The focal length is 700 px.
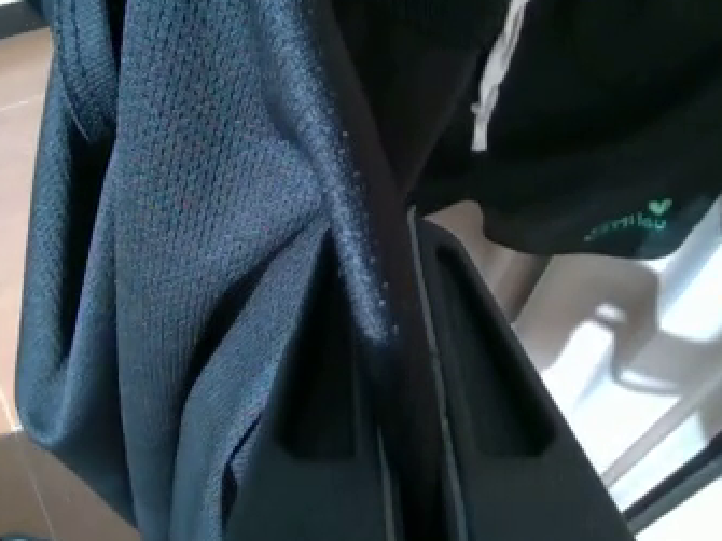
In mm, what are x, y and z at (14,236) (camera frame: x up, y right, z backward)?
(72, -728, -1414)

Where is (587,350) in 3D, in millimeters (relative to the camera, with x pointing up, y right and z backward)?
(-116, 326, -1020)

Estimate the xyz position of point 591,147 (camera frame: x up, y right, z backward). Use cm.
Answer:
(10.7, 19.8, -60.8)

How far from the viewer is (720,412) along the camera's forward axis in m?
0.889

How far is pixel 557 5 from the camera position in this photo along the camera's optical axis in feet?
1.684

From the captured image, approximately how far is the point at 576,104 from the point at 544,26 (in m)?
0.095

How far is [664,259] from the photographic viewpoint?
0.812 meters

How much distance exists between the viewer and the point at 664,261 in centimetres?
81.3

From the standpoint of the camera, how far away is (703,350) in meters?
0.864

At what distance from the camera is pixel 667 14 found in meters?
0.534

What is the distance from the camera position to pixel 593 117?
60.0 centimetres

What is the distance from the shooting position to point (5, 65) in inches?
67.30

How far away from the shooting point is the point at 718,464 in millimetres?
475
